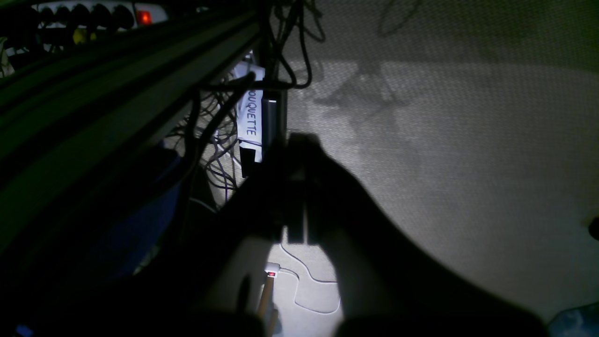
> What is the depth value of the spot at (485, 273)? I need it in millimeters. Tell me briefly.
907 mm, roughly.
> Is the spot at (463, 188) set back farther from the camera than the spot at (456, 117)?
Yes
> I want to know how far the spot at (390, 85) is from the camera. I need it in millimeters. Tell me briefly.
The camera is 598 mm from the spot at (390, 85).
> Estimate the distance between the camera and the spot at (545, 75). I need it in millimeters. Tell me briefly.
That's 558 mm.
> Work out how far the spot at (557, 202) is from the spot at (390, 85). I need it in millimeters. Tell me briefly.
Looks like 615 mm.
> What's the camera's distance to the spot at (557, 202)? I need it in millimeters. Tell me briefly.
The depth is 726 mm.
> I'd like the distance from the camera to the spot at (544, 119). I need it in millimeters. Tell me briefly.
Its depth is about 607 mm.
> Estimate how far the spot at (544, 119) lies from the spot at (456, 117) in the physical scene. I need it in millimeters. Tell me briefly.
Roughly 206 mm.
